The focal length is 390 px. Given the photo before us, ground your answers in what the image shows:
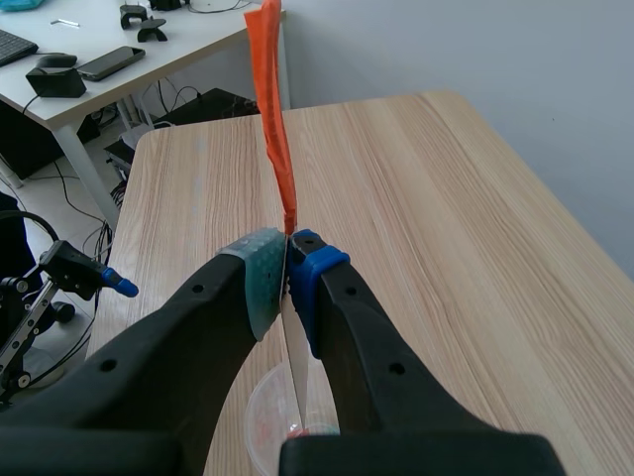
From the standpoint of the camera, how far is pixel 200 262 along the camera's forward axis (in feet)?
1.582

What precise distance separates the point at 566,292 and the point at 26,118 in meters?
2.163

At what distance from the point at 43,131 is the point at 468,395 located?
7.085 feet

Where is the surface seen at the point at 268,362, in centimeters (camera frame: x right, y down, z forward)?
(-5.5, 12.7, 39.0)

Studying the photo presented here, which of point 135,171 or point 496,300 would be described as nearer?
point 496,300

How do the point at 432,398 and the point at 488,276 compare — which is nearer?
the point at 432,398

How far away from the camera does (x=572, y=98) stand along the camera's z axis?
615mm

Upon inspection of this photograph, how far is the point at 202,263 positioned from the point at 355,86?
75.9 centimetres

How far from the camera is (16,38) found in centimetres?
99.0

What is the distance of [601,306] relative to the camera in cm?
40.8

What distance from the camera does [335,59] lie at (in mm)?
1070

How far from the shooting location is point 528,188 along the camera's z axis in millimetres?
539

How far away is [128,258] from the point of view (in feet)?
1.608

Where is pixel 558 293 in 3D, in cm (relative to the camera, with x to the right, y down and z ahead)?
(25.9, 6.3, 42.3)

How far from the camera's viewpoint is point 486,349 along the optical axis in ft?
1.262

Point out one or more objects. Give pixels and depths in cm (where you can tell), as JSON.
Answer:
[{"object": "beaker", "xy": [275, 407]}, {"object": "desk", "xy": [88, 39], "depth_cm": 98.5}, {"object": "thin plate", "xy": [297, 382]}]

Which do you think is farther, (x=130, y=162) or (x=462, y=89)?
(x=130, y=162)

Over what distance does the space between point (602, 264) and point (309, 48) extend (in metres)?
0.986
